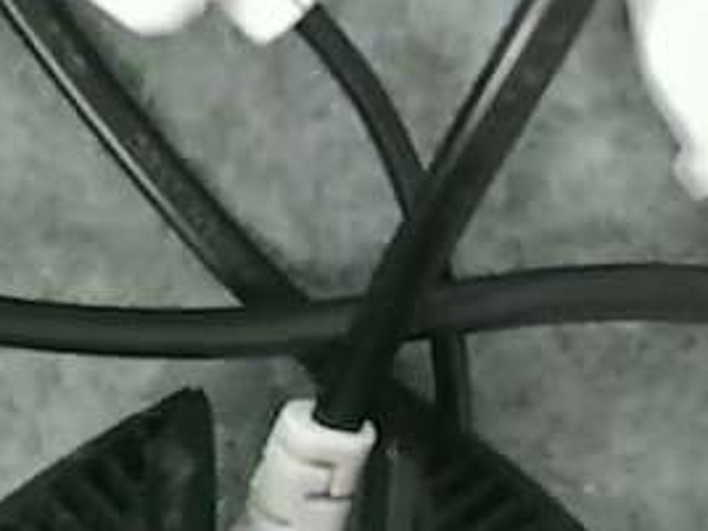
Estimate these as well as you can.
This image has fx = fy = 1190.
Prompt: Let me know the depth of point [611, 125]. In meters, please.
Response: It's roughly 0.122 meters from the lens.

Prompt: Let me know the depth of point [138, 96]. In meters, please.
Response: It's roughly 0.119 meters from the lens.

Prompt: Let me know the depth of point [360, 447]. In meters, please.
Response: It's roughly 0.114 meters from the lens.

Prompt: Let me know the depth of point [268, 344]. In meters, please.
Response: It's roughly 0.116 meters from the lens.

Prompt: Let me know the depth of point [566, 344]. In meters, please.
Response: It's roughly 0.126 meters from the lens.

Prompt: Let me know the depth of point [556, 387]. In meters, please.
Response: It's roughly 0.126 meters from the lens.

